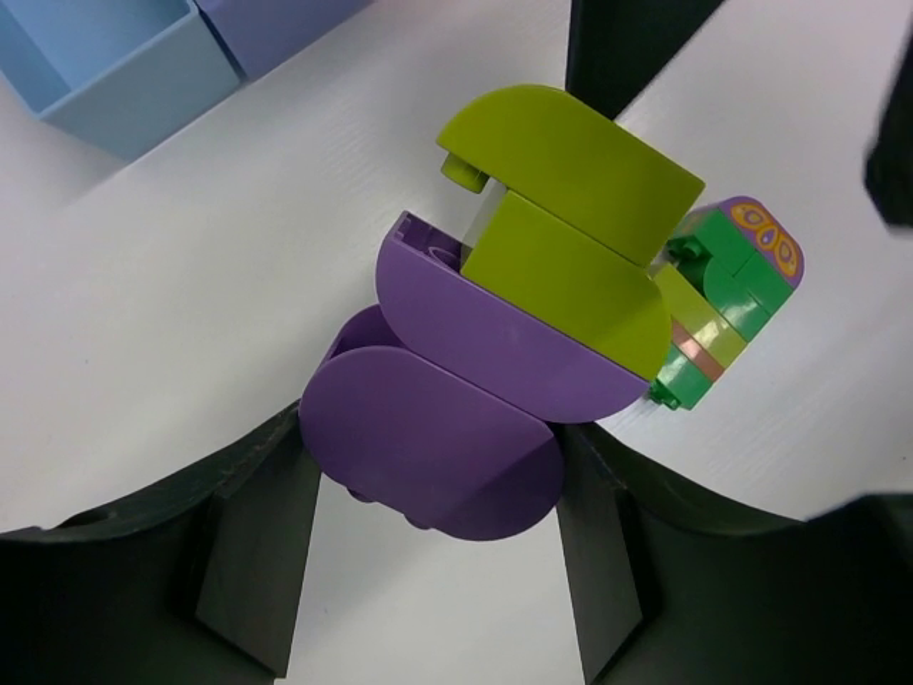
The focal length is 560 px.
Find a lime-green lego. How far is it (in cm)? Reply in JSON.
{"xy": [534, 139], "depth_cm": 9.9}
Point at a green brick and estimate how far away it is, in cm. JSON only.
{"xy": [679, 386], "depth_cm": 29.1}
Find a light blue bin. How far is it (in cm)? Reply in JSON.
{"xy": [119, 72], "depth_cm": 20.9}
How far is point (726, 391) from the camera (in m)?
0.327
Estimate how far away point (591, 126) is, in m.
0.098
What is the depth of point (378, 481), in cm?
12.8
